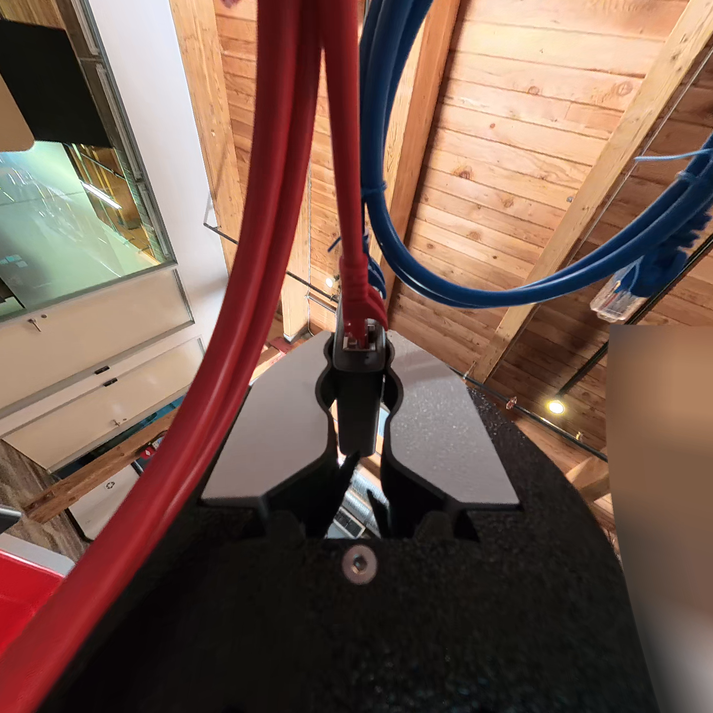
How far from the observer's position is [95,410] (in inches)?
157.99

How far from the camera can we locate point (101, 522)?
348.3 cm

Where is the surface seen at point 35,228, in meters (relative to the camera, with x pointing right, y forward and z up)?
(-2.933, 2.730, 1.168)

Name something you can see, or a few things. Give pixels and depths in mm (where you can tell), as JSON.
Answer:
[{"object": "red cable", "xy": [247, 270]}, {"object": "clear plug", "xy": [613, 305]}, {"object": "small dark adapter block", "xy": [357, 401], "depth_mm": 110}]

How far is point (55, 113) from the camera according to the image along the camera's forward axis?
96.7 cm

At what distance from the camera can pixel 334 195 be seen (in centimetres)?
304.7

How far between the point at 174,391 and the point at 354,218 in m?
5.691

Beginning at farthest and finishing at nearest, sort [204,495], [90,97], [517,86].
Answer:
[517,86]
[90,97]
[204,495]

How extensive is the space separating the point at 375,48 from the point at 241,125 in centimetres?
425.9

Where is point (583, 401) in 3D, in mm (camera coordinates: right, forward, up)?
(1936, 2555, -385)

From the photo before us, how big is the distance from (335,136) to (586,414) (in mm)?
3278

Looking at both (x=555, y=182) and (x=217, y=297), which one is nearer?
(x=555, y=182)

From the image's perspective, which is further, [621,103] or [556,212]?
[556,212]

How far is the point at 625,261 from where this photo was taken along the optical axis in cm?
10.1

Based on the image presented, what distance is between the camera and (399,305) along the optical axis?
128.54 inches

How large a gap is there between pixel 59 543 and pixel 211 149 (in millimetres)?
4266

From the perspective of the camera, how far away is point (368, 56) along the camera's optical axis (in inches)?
2.86

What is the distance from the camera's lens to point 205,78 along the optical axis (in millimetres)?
3001
